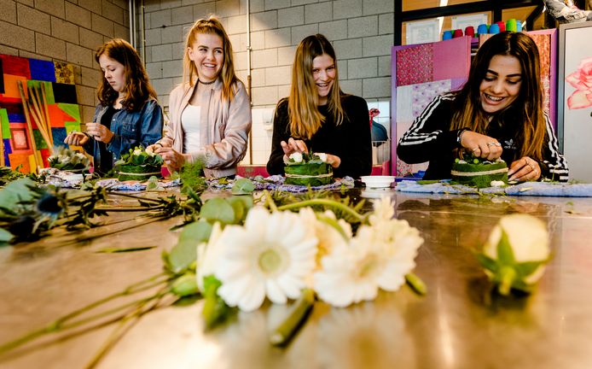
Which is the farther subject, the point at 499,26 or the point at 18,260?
the point at 499,26

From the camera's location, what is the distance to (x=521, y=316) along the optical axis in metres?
0.27

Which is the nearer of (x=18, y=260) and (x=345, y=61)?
(x=18, y=260)

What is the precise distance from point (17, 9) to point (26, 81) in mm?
617

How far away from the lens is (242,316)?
28 cm

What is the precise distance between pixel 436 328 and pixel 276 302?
11 cm

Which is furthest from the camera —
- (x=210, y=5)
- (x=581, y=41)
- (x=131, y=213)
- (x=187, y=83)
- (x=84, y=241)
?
(x=210, y=5)

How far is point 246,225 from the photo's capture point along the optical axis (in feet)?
0.86

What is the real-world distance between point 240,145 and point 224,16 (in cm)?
266

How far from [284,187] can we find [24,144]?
2.93 meters

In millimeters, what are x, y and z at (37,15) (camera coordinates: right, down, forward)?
(-2291, -1496, 3412)

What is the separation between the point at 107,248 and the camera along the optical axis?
51 cm

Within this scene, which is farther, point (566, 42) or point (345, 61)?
point (345, 61)

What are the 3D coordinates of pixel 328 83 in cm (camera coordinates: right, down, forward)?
(18, -56, 214)

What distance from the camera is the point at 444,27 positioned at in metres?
3.50

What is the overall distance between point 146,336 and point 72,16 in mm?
4429

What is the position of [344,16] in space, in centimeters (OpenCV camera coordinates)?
(46, -161, 369)

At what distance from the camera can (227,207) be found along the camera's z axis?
15.2 inches

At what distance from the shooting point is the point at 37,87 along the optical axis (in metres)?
3.27

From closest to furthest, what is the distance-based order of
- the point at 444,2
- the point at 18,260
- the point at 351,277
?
the point at 351,277
the point at 18,260
the point at 444,2

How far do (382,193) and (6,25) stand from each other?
3532 mm

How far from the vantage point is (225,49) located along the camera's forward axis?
2141 millimetres

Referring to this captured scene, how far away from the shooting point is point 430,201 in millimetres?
1022
